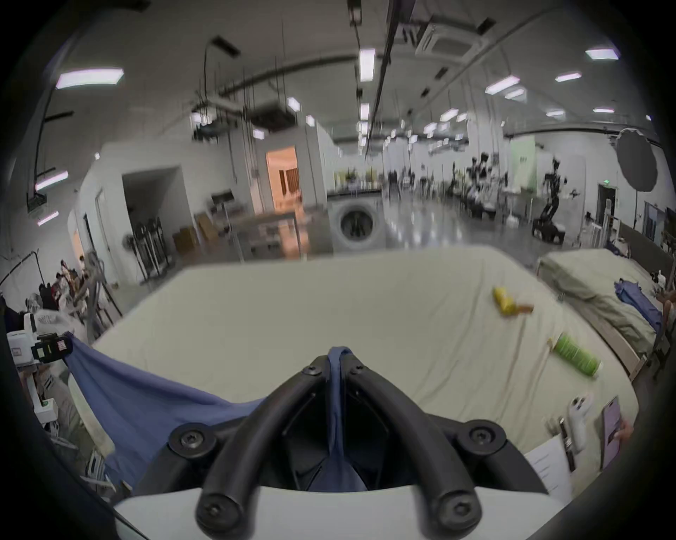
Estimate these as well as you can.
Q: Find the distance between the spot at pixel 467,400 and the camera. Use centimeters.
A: 28.1 cm.
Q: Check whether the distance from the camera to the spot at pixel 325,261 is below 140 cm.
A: Yes.
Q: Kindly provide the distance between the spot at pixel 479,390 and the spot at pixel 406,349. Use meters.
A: 0.197 m.
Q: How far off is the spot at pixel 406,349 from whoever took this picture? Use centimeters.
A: 43.6 cm.
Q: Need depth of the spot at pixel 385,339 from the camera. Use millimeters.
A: 480 mm.
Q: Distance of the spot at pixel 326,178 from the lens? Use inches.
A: 264.9 in.
